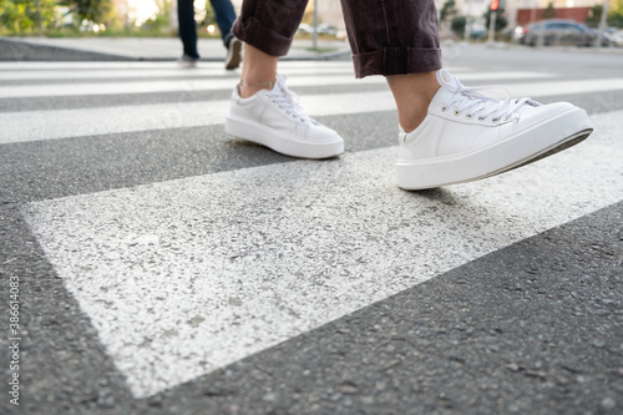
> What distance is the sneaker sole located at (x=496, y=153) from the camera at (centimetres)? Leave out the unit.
109.7
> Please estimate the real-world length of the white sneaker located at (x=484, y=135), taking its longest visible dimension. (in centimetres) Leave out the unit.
25.9
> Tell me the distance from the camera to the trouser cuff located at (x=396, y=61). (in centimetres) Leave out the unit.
113.8
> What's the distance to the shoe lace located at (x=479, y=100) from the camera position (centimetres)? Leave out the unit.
115.7
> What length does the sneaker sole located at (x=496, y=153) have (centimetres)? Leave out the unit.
26.7
